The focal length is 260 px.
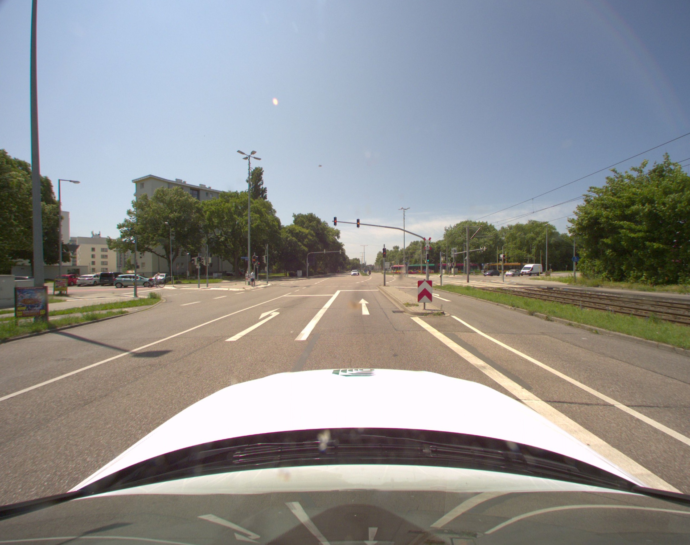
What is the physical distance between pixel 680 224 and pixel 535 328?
76.7 ft

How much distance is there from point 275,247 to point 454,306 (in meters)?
58.5

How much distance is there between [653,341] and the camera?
214 inches

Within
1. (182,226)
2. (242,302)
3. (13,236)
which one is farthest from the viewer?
(182,226)

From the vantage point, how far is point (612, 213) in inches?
878

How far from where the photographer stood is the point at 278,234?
5512 centimetres

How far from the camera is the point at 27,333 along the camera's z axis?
684 centimetres

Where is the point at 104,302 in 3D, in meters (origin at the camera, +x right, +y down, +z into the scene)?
(-14.19, 1.81, 14.94)

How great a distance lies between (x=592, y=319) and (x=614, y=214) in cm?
2306

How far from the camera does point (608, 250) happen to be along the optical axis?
24.3 m

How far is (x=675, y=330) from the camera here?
19.3 ft

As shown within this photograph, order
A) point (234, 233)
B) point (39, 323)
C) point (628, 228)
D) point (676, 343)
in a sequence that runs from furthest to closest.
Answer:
point (234, 233) → point (628, 228) → point (39, 323) → point (676, 343)

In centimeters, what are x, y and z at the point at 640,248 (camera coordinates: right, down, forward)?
(2461, -190, 2187)

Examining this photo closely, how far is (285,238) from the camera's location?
5502 centimetres

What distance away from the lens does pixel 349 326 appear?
6926mm

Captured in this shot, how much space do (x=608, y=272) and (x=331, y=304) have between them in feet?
93.9

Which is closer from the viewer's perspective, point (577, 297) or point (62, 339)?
point (62, 339)

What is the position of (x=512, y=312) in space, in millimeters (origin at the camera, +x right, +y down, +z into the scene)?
(5834, 1485, 9266)

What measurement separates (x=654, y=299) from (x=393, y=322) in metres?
15.8

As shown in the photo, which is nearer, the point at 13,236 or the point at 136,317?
the point at 136,317

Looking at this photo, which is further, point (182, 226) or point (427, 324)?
point (182, 226)

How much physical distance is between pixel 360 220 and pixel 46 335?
21.9 metres

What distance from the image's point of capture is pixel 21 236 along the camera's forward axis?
2093 centimetres
